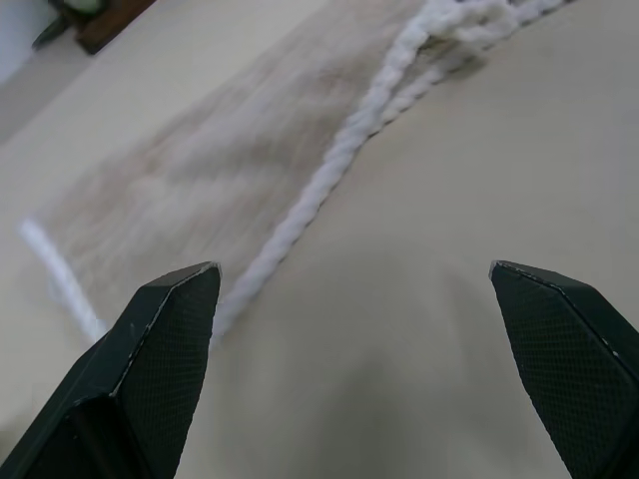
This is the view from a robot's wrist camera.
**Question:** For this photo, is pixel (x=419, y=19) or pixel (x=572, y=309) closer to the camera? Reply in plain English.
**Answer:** Looks like pixel (x=572, y=309).

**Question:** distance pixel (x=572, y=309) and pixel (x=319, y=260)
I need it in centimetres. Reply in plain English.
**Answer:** roughly 10.0 cm

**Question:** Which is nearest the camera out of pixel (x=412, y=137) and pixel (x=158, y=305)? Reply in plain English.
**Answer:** Pixel (x=158, y=305) is closer.

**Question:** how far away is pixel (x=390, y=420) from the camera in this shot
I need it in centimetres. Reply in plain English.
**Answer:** Roughly 11.4 cm from the viewpoint.

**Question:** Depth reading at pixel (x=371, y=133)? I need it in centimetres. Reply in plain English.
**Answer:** Around 17.5 cm.

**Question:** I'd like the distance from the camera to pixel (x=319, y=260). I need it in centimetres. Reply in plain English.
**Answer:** About 15.8 cm from the camera.

